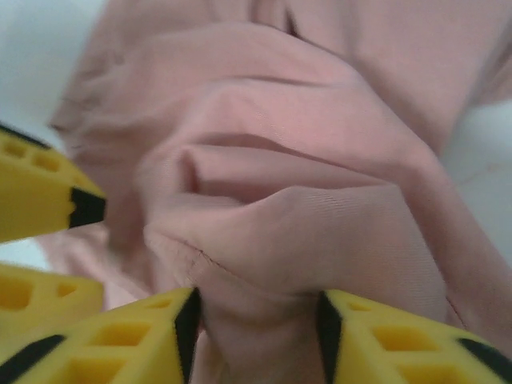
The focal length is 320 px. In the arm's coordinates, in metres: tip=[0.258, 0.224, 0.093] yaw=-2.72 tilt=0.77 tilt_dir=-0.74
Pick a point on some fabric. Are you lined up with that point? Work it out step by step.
Fabric: at (260, 139)
Where the gripper would land if lowered vertically: (258, 304)
Error right in the picture ~ -0.010 m
Error up in the picture ~ 0.064 m
Picture right, in the arm's axes = (cos(yaw), sin(yaw)) = (cos(-2.72), sin(-2.72)) = (-0.912, -0.409)
Picture up, in the arm's axes = (-sin(yaw), cos(yaw)) = (0.409, -0.912)
Move = error right * picture right + error up * picture up = -0.010 * (-0.912, -0.409) + 0.064 * (0.409, -0.912) = (0.035, -0.054) m
Goal = tip + move = (0.258, 0.224) + (0.035, -0.054) = (0.293, 0.170) m
Length of the move = sqrt(0.035**2 + (-0.054)**2) = 0.064 m
Lined up (within 0.02 m)? 0.064 >= 0.02, so no
